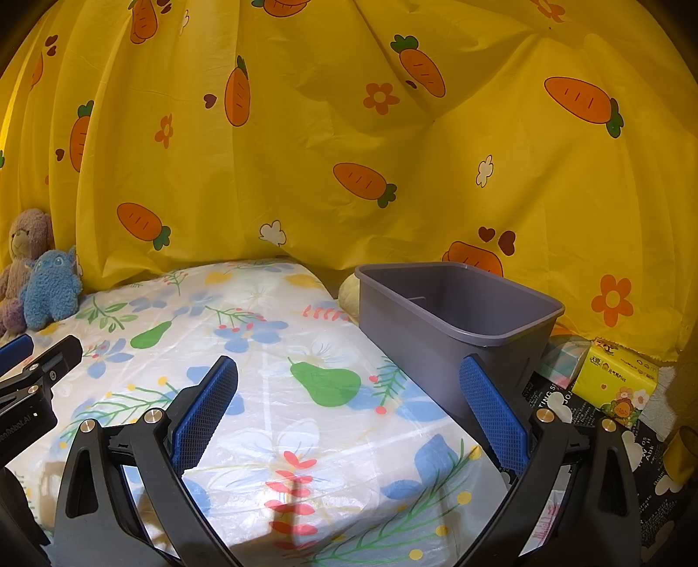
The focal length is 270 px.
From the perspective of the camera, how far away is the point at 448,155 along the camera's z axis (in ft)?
1.826

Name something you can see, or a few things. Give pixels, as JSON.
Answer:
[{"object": "grey plastic bin", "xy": [462, 323]}, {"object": "yellow tissue pack", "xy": [617, 380]}]

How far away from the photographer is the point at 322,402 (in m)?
0.241

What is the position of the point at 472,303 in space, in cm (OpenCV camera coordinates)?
(21.9, 3.2, 43.3)

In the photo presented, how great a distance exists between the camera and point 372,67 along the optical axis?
17.98 inches

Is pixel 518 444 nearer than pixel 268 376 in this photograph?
Yes

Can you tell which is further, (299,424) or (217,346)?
(217,346)

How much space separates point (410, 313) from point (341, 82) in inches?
21.83

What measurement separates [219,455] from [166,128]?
647mm

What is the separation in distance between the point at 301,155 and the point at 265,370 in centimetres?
49.3

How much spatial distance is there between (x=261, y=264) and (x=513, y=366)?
518mm

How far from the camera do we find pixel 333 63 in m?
0.461

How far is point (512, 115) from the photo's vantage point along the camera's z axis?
14.47 inches

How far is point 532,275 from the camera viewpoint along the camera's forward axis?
43.0cm

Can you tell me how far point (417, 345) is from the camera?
0.255 meters

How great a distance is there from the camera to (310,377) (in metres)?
0.277

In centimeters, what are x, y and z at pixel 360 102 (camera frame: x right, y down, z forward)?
(3.1, -42.8, 52.4)

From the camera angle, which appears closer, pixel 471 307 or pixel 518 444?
pixel 518 444
